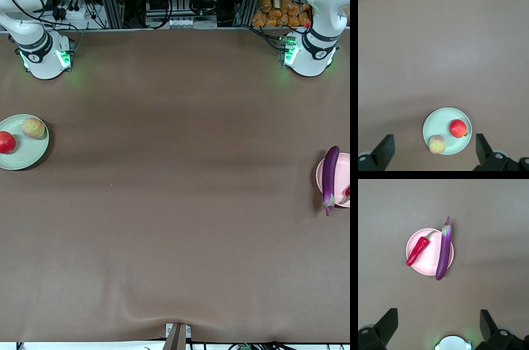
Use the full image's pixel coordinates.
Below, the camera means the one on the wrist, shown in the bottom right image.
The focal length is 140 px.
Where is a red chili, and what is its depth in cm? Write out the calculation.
Pixel: (418, 250)
Edges: (407, 265), (429, 233)
Apparent size = √((429 − 407)² + (265 − 233)²) = 39 px
Real size ≈ 16.0 cm
Distance from the camera = focal length × real size ÷ apparent size = 140 × 16.0 ÷ 39 = 57.4 cm
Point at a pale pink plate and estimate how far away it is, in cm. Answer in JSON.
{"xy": [428, 257], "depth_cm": 60.8}
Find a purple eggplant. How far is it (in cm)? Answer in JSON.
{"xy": [443, 254], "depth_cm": 53.6}
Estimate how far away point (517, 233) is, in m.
0.572
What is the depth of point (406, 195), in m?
0.550
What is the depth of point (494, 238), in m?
0.580
